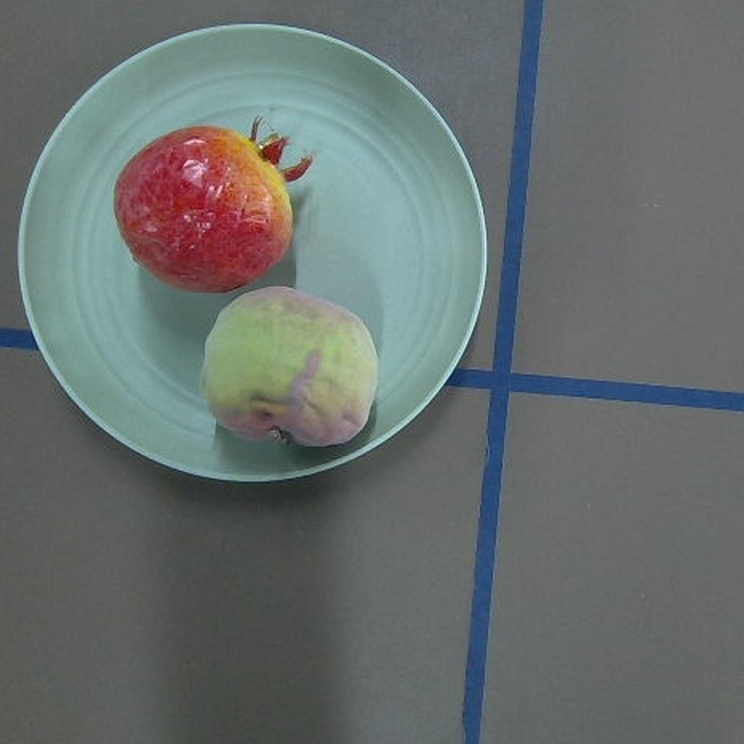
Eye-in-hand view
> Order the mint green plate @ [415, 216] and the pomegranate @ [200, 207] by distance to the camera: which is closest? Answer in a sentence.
Out of the mint green plate @ [415, 216] and the pomegranate @ [200, 207], closest to the camera is the pomegranate.
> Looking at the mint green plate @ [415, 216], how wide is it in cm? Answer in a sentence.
Width-wise, the mint green plate @ [415, 216] comes in at 22.9 centimeters.
